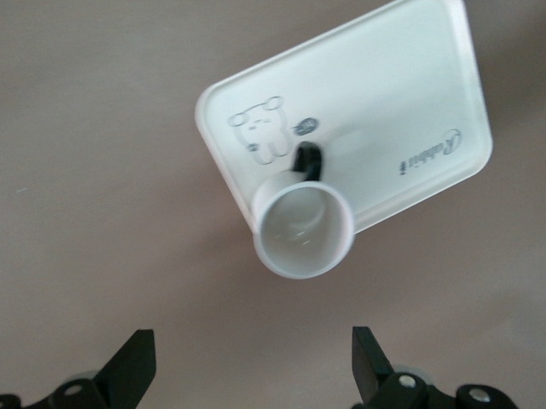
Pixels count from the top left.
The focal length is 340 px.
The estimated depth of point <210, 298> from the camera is 41.0 cm.
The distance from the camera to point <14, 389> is 39.9 cm.
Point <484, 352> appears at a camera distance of 50.7 cm.
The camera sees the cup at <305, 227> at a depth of 39.5 cm.
